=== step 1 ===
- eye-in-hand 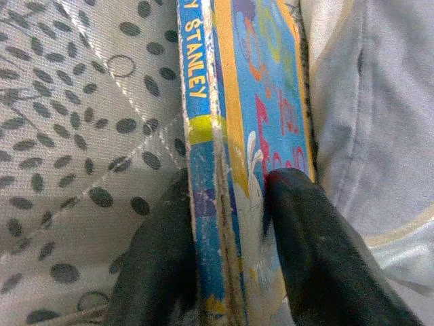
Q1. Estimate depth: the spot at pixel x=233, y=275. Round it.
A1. I'd estimate 6 centimetres.

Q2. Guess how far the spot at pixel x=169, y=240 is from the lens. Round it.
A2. 6 centimetres from the camera.

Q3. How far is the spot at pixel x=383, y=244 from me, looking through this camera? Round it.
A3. Maybe 18 centimetres.

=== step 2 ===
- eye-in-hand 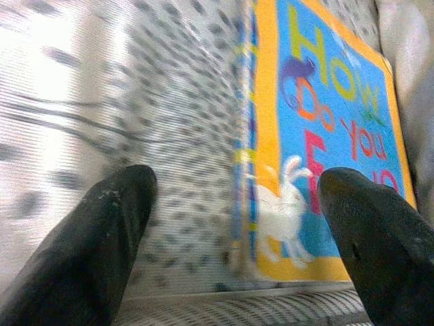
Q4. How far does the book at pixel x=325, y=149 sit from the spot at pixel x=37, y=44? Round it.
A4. I'd say 14 centimetres.

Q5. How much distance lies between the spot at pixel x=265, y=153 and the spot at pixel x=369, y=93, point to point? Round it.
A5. Straight line: 13 centimetres.

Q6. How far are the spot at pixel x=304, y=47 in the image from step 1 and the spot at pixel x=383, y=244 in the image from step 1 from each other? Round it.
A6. The distance is about 16 centimetres.

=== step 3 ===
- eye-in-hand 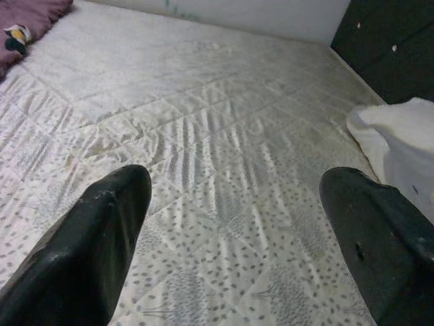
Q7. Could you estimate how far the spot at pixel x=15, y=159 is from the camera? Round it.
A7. Roughly 51 centimetres.

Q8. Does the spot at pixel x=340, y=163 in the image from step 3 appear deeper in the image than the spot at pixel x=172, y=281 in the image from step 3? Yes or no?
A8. yes

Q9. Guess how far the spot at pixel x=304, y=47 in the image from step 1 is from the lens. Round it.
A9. It's 24 centimetres away.

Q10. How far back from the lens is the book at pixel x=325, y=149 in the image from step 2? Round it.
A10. The book at pixel x=325, y=149 in the image from step 2 sits about 15 centimetres away.

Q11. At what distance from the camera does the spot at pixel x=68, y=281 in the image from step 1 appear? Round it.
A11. Maybe 8 centimetres.

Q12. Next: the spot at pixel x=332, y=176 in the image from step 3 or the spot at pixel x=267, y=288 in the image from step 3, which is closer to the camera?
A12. Should be the spot at pixel x=332, y=176 in the image from step 3.

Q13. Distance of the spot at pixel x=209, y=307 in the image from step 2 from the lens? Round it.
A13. Approximately 10 centimetres.

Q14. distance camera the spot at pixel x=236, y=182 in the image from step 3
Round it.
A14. Somewhere near 57 centimetres.

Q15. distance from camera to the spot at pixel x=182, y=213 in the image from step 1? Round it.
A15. About 6 centimetres from the camera.

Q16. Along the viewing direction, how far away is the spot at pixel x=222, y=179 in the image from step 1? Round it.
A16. Depth: 6 centimetres.

